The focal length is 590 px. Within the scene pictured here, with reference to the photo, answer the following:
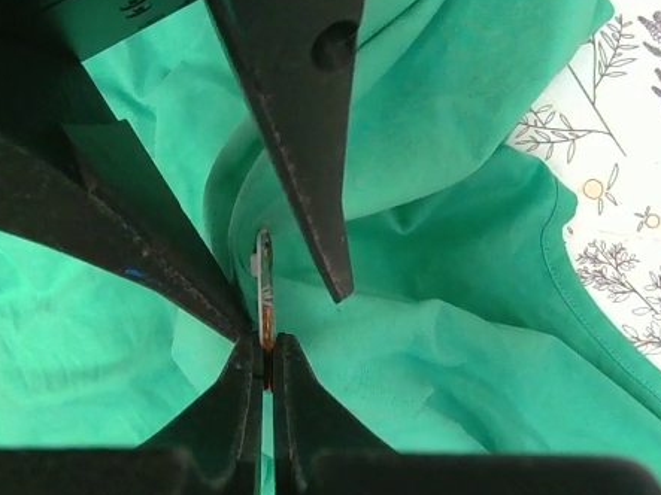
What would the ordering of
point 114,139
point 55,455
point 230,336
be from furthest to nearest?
point 230,336 → point 114,139 → point 55,455

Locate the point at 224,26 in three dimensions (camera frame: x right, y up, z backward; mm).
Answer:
(-14, 29, -76)

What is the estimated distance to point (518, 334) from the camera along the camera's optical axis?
0.27 meters

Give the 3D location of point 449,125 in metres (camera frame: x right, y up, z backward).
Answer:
(0.051, 0.052, -0.259)

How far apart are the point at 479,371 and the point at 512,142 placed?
4.21 inches

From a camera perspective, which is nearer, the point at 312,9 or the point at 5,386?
the point at 312,9

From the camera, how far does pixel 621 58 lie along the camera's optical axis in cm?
26.2

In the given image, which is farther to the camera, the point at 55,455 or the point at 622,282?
the point at 622,282

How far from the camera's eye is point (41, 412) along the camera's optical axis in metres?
0.34

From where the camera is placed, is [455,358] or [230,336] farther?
[455,358]

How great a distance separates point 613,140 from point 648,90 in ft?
0.08

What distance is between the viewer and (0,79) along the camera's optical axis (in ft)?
0.25

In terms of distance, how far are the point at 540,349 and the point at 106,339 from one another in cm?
22.8

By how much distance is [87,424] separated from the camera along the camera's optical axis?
1.087 feet

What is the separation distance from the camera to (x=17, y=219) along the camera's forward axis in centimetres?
8.3

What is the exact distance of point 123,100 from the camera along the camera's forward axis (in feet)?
0.99

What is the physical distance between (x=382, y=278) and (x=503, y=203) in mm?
64

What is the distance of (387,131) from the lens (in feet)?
0.84

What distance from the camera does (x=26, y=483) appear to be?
1.24 inches

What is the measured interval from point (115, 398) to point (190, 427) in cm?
26.6

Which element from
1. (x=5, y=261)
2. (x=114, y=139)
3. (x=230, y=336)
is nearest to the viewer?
(x=114, y=139)

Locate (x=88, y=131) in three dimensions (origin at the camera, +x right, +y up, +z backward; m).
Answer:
(-0.041, 0.019, -0.096)

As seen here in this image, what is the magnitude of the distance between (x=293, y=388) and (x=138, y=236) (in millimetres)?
39
